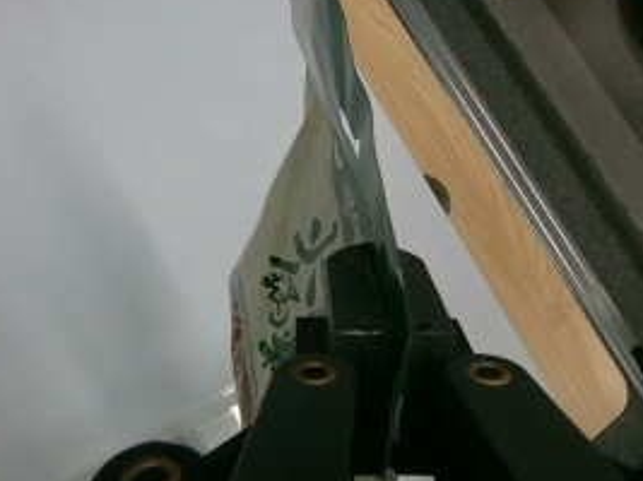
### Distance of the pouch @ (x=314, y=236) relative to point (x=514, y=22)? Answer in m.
about 1.531 m

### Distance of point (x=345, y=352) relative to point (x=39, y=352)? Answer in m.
about 0.301 m

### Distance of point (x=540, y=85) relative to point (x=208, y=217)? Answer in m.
about 1.285 m

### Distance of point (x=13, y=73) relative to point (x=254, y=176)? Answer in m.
about 0.183 m

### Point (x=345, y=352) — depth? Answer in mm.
about 82 mm

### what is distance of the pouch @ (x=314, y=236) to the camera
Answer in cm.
about 14.8 cm

